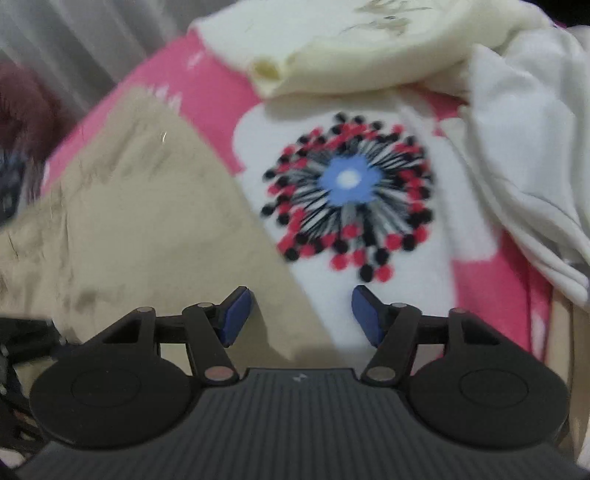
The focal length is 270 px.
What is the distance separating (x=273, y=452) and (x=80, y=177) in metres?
0.434

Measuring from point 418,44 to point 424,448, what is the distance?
0.746 ft

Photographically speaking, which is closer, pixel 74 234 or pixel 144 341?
pixel 144 341

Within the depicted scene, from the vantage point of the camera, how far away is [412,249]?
165mm

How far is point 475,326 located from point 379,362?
0.129 ft

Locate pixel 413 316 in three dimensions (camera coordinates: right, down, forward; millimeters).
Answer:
(40, 26, 89)

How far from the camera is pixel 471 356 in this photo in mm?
58

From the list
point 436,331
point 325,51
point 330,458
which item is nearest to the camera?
point 330,458

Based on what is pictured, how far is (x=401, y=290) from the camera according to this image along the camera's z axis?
0.520 feet

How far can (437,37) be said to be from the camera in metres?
0.141

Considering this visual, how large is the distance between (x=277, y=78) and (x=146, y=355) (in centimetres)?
26.0

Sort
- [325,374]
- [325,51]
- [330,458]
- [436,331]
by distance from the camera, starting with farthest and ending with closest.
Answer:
1. [325,51]
2. [436,331]
3. [325,374]
4. [330,458]

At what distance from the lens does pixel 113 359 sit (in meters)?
0.056

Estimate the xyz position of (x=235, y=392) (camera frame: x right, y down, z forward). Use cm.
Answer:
(-1.4, 3.3, 5.3)

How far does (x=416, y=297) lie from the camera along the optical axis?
154 mm

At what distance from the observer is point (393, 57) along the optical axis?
170 mm

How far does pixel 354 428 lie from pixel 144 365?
0.051m

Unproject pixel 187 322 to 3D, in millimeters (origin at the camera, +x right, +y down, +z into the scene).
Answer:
(-38, 27, 85)

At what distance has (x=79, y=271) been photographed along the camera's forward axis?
9.22 inches

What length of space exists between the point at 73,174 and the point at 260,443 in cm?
45.4

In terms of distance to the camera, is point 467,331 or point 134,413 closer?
point 134,413

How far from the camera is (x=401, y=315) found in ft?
0.297
